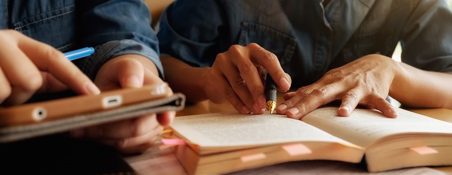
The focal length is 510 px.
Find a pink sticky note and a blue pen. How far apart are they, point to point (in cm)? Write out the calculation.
Pink sticky note: at (297, 149), depth ~ 53.5 cm
Blue pen: at (79, 53), depth ~ 67.0 cm
Offset across the image ~ 28.8 cm
Depth offset = 67.0 - 53.5 = 13.5 cm
Total distance = sqrt(offset across the image**2 + depth offset**2) = sqrt(28.8**2 + 13.5**2) = 31.8 cm
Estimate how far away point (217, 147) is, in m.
0.510
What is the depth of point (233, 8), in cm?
98.8
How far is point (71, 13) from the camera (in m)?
0.778
